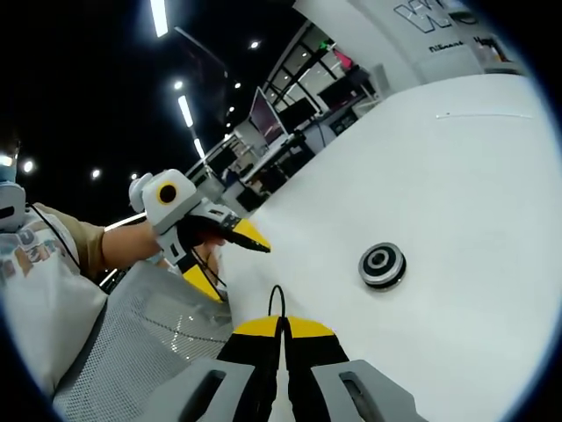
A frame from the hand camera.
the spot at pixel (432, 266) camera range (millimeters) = 115
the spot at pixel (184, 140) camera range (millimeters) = 3340
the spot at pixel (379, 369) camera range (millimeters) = 86
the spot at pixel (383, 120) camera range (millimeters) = 473
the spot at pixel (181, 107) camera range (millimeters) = 2092
